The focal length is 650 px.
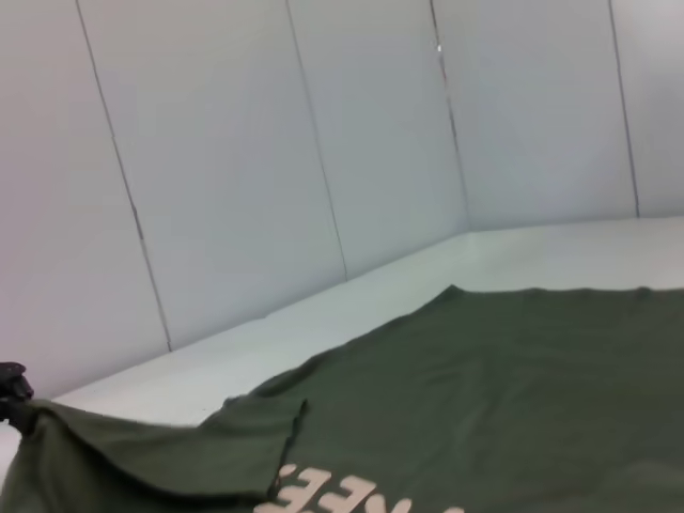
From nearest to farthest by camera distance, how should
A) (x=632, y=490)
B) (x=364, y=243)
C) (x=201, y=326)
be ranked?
(x=632, y=490) < (x=201, y=326) < (x=364, y=243)

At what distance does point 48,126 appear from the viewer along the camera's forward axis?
0.906 m

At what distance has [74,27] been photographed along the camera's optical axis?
93.0cm

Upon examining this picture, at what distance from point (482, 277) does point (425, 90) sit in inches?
21.41

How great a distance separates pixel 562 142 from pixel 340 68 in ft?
1.484

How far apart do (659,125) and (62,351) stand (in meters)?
1.019

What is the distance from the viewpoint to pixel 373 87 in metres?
1.303

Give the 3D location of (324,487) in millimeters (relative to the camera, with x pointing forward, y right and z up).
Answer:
(473, -17, -166)

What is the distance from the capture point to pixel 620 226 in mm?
1163

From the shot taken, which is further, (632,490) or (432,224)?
(432,224)

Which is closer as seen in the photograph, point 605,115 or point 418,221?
point 605,115

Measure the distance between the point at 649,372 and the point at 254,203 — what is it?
741mm

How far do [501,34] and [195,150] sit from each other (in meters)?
0.659

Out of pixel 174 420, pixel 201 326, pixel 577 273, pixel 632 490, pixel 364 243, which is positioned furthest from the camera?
pixel 364 243

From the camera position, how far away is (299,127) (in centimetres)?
118.6

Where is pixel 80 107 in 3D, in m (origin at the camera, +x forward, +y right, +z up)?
(0.934, -0.382, 0.217)

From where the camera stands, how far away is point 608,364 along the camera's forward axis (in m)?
0.568

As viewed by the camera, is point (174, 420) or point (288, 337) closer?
point (174, 420)

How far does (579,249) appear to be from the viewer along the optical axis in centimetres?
105.5

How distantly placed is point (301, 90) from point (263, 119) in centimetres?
10.4

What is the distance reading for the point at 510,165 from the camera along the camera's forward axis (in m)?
1.365

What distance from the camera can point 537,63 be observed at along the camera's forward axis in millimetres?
1254

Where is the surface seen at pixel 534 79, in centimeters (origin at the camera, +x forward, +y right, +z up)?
(126.6, 36.2, 34.8)
